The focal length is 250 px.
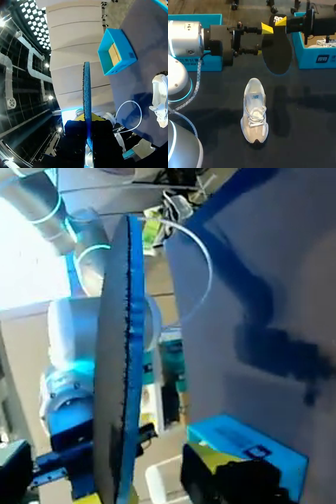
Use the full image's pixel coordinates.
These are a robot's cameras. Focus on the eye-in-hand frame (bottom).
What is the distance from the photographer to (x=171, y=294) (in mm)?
2499

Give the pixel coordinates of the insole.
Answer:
(115, 404)

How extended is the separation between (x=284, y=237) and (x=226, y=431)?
19.68 inches

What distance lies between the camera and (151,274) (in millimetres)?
2315

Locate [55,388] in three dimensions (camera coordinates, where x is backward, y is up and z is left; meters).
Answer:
(-0.294, -0.068, 0.144)

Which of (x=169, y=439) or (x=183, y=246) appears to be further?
(x=169, y=439)

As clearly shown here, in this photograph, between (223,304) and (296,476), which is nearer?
(296,476)

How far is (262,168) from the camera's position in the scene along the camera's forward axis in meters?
0.426

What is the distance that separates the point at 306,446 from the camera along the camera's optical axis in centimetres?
44.1

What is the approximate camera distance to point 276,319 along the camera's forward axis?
0.521 meters

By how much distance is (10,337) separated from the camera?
6.559 ft

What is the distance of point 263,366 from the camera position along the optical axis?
58.3cm

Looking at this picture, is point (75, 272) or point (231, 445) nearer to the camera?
point (231, 445)

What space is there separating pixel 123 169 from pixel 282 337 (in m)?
1.807

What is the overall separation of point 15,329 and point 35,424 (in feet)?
3.506

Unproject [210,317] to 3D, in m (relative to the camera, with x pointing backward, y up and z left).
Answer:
(-0.793, 0.058, -0.139)

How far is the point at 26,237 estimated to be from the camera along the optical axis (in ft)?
4.885

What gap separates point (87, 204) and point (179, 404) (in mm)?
1812
